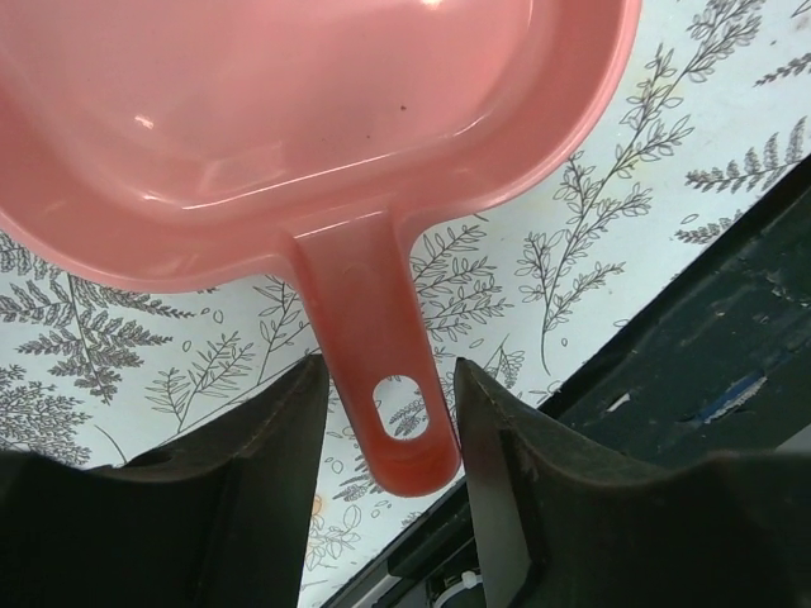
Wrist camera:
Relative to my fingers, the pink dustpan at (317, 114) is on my left.
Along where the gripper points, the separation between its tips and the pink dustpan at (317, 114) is 35 millimeters.
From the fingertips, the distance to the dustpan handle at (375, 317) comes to 31 millimeters.
